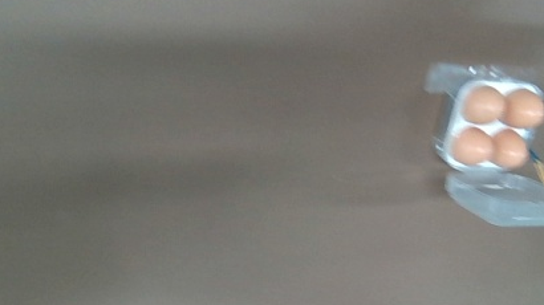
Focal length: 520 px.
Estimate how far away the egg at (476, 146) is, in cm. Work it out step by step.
True span ≈ 4.1 cm
Edge pixels: (453, 146), (492, 146)
Apparent span = 492 − 453 = 39 px
Depth = focal length × true span / apparent span = 520 × 4.1 / 39 = 54.7 cm
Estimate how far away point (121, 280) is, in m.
0.559
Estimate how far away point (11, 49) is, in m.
0.431
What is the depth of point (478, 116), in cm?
52.5
